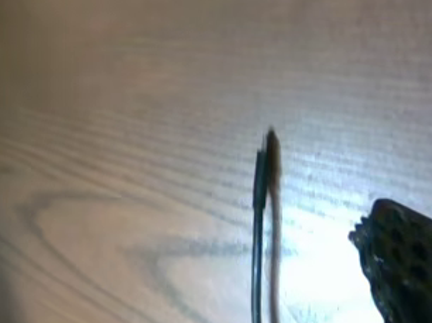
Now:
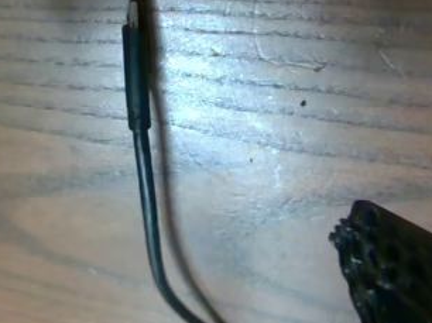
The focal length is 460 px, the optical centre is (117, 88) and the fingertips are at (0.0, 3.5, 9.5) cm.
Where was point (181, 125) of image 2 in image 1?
[286, 220]
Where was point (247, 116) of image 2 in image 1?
[325, 219]
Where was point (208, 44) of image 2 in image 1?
[306, 170]
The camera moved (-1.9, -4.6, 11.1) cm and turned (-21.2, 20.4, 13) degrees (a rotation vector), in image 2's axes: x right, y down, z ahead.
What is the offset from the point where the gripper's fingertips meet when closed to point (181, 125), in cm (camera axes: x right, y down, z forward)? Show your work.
Match in image 1: (286, 220)
Lens distortion: small
With the camera's turn undone = (286, 220) rotated by (21.2, -20.4, -13) degrees = (117, 23)
Parallax in y = 23 − 125 = -102 px
Pixels from centre = 23 − 88 = -65 px
Depth = (focal length × move down − pixels from centre × move ahead) ÷ parallax = (460 × (-4.6) − (-65) × 11.1) ÷ (-102) = (-2116 − (-721.5)) ÷ (-102) = -1394.5 ÷ (-102) = 13.7 cm
Right of the camera = (x − centre x) × depth ÷ focal length = (181 − 117) × 13.7 ÷ 460 = 1.9 cm
Down from the camera = (y − centre y) × depth ÷ focal length = (125 − 88) × 13.7 ÷ 460 = 1.1 cm
Offset = (right, down, depth) − fingertips = (1.9, 1.1, 13.7) − (0.0, 3.5, 9.5) = (1.9, -2.4, 4.2) cm
Between the fingers? no
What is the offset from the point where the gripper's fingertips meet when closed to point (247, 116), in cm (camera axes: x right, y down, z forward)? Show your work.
Match in image 1: (325, 219)
Lens distortion: small
With the camera's turn undone = (325, 219) rotated by (21.2, -20.4, -13) degrees = (149, 14)
Parallax in y = 14 − 116 = -102 px
Pixels from centre = 14 − 88 = -74 px
Depth = (focal length × move down − pixels from centre × move ahead) ÷ parallax = (460 × (-4.6) − (-74) × 11.1) ÷ (-102) = (-2116 − (-821.4)) ÷ (-102) = -1294.6 ÷ (-102) = 12.7 cm
Right of the camera = (x − centre x) × depth ÷ focal length = (247 − 117) × 12.7 ÷ 460 = 3.6 cm
Down from the camera = (y − centre y) × depth ÷ focal length = (116 − 88) × 12.7 ÷ 460 = 0.8 cm
Offset = (right, down, depth) − fingertips = (3.6, 0.8, 12.7) − (0.0, 3.5, 9.5) = (3.6, -2.7, 3.2) cm
Between the fingers? no
